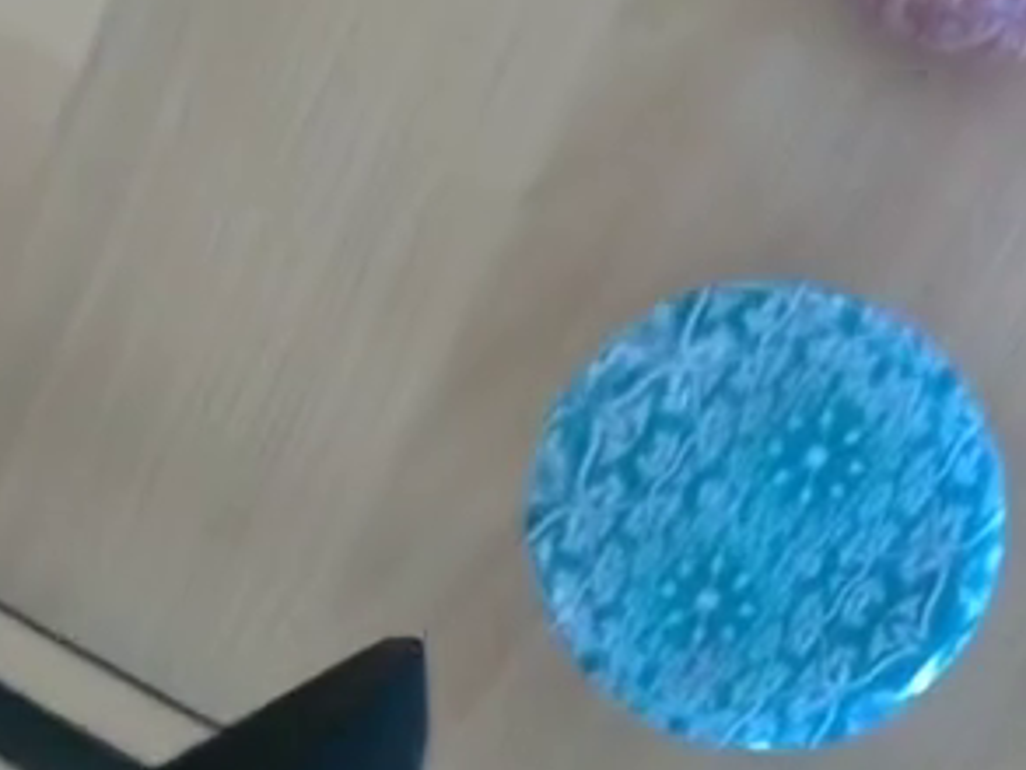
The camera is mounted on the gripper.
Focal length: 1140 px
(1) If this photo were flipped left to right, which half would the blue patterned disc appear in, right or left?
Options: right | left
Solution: left
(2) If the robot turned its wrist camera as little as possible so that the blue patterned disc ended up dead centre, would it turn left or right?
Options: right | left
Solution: right
